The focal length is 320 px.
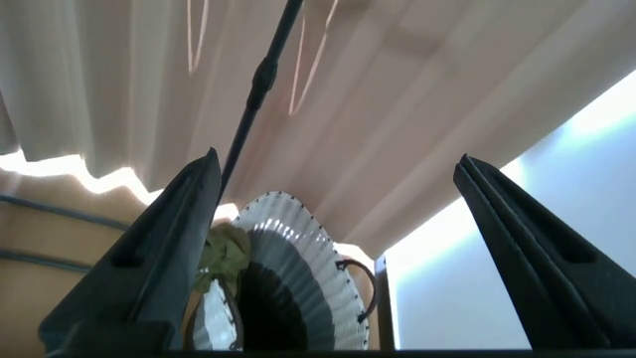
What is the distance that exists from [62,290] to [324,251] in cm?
70.6

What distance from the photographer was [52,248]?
87.6 cm

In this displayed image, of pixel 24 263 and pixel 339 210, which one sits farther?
pixel 339 210

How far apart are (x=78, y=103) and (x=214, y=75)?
387 millimetres

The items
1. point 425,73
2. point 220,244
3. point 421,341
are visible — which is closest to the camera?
point 220,244

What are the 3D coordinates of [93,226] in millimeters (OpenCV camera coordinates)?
(-665, 137, 952)

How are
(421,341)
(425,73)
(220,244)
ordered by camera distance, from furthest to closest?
(421,341) → (425,73) → (220,244)

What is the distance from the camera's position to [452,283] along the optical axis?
1.00 m

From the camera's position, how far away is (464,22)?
708mm

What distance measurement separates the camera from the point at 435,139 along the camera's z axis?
36.38 inches

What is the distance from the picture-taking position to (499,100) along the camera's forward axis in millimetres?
795

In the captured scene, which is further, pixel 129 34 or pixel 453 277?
pixel 453 277

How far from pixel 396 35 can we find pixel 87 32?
2.211 feet

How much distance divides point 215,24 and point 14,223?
0.78 metres

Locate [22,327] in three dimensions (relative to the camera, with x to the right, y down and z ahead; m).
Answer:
(-0.709, 0.355, 0.765)

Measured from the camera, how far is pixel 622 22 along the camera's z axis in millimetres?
619

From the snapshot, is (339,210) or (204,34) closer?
(204,34)

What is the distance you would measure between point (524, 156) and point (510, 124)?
4.68 inches

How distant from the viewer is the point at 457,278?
98.6 cm

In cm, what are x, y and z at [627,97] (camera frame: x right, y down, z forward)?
(71.4, -18.9, 72.5)

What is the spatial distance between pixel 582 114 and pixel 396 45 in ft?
1.65

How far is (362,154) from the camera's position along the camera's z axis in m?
1.03

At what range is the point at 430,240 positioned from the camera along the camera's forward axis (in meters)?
1.12
